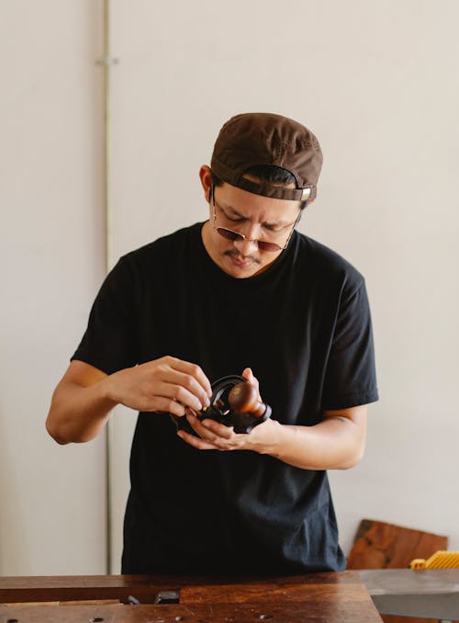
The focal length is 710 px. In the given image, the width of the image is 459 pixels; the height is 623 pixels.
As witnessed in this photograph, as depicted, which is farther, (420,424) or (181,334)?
(420,424)

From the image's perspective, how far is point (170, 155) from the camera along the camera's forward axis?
238 cm

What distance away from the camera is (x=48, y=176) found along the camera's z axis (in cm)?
242

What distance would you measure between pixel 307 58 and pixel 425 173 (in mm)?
537

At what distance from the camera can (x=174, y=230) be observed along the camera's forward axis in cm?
243

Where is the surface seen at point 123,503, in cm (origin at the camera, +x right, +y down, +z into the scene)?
(-40, 71, 263)

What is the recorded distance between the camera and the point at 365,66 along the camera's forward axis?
2293mm

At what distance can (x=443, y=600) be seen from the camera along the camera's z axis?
5.07 ft

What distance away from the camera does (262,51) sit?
2305 millimetres

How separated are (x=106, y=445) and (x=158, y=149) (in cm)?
107

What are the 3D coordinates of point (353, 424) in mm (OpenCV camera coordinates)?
(285, 258, 1620)

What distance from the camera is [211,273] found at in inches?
63.7

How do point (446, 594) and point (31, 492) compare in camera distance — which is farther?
point (31, 492)

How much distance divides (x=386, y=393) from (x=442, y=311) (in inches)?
13.5

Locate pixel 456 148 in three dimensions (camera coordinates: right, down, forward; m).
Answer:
(0.74, -0.53, 2.31)

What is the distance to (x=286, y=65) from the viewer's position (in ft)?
7.56

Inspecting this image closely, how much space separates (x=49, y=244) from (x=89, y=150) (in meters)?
0.36

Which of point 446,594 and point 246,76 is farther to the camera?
point 246,76

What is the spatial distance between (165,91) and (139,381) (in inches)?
51.3

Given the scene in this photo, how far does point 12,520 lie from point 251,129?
1909 mm

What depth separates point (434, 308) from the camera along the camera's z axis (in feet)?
7.93
